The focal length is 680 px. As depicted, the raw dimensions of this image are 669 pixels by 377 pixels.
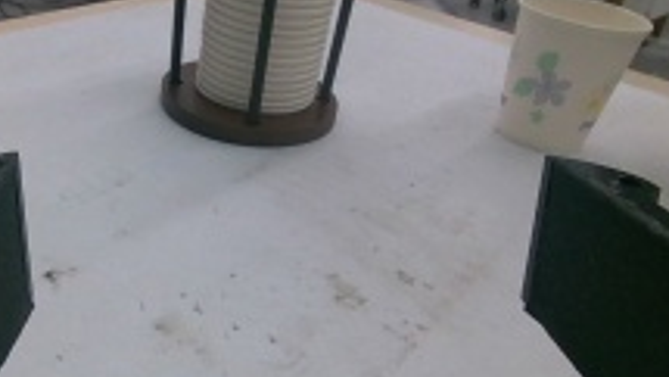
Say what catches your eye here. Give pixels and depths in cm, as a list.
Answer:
- lone cup (567, 70): 40.5 cm

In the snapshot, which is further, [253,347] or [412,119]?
[412,119]

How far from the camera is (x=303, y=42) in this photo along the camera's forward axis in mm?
367

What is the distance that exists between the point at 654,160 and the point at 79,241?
366 millimetres

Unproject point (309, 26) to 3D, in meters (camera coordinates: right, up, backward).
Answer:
(-0.015, 0.087, -0.363)

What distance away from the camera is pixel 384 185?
0.360 meters

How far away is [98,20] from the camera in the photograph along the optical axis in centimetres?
51.1

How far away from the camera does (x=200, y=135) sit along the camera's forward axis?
368mm

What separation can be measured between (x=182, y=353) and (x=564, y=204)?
6.18 inches

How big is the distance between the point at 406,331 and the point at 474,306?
0.124ft

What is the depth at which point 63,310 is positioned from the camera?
229 millimetres

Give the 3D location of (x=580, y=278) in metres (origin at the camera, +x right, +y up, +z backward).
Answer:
(0.033, -0.012, -0.098)

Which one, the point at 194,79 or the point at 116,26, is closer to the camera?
the point at 194,79

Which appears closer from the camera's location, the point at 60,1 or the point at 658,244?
the point at 658,244

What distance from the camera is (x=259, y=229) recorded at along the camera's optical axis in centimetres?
30.1

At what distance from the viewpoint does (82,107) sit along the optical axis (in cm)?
37.3

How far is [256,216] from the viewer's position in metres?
0.309

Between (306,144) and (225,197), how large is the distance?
8.1 centimetres
